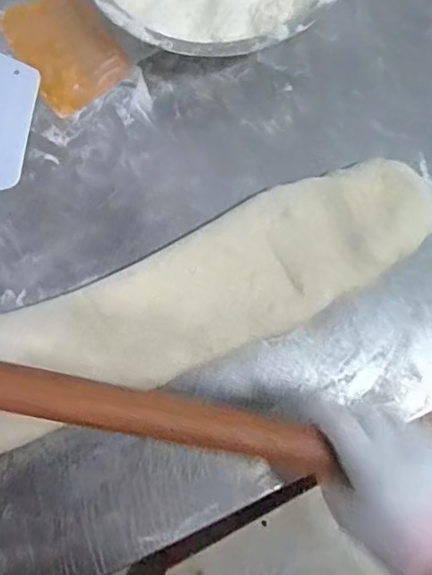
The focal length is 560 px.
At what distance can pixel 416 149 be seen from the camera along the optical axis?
0.606 metres

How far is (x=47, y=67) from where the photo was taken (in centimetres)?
58.0

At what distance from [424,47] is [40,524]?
61.9 centimetres

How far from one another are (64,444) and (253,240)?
0.257m

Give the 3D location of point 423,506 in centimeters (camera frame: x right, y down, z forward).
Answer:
(12.9, 14.0, 40.8)

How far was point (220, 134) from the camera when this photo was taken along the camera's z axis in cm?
58.7

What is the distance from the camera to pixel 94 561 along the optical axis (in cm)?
50.3

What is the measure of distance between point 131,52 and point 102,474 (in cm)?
44.1

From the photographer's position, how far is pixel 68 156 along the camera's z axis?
0.562 m

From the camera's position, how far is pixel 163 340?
20.63 inches

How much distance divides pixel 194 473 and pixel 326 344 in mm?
170

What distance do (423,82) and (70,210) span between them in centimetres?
39.9

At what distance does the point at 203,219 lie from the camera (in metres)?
0.557

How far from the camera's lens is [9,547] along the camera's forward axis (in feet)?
1.622

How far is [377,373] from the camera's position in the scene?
0.552 meters

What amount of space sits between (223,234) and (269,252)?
46 mm

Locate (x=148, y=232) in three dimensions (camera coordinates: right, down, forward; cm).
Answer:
(-7.2, -5.8, 55.1)

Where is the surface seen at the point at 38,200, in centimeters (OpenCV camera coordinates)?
(-18.7, -9.3, 55.0)
